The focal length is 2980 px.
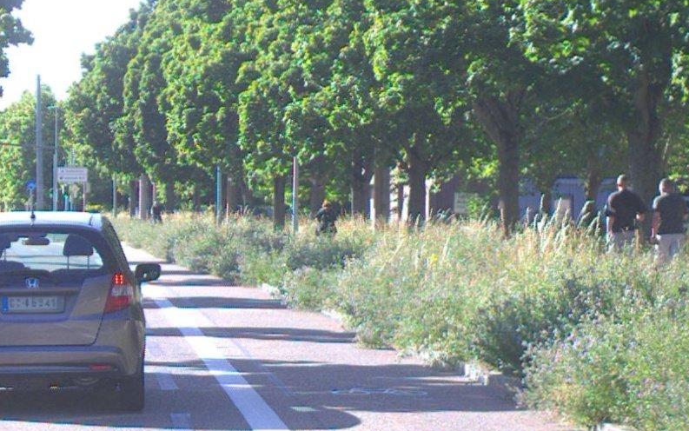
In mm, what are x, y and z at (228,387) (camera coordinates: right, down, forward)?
(-993, 1476, 25686)

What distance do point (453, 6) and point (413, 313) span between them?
23463 millimetres

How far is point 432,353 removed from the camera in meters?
30.6

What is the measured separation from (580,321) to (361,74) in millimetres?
48068

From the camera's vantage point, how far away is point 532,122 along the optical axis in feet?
226

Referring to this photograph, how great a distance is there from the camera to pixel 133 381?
21.4 m

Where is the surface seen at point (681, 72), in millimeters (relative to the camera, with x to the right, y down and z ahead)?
(6285, -2660, 56198)

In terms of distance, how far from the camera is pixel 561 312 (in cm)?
2545

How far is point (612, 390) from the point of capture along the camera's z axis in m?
19.2

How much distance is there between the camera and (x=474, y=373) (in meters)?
27.5

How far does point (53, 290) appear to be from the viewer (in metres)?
21.3

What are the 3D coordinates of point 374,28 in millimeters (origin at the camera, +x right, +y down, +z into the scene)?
(676, -4114, 66140)

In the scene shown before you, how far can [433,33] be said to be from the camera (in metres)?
54.9

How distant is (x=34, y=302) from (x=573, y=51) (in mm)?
25096

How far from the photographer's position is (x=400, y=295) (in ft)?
121

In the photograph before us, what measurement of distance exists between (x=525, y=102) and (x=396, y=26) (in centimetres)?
477

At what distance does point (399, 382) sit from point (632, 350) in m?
7.06
